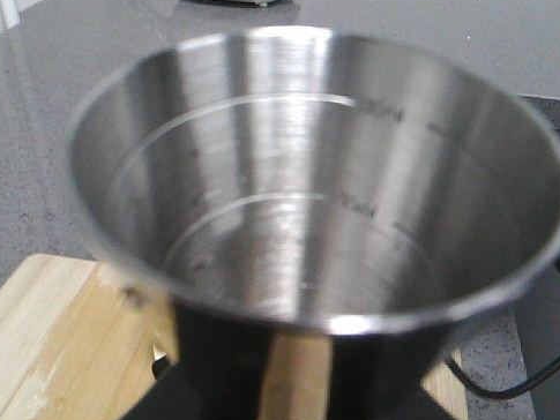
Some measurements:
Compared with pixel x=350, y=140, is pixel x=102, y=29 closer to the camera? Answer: No.
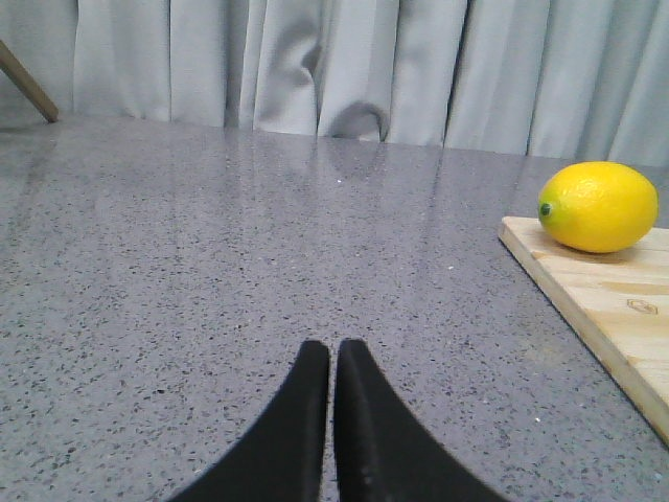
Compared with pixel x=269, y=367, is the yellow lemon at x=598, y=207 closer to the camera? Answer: No.
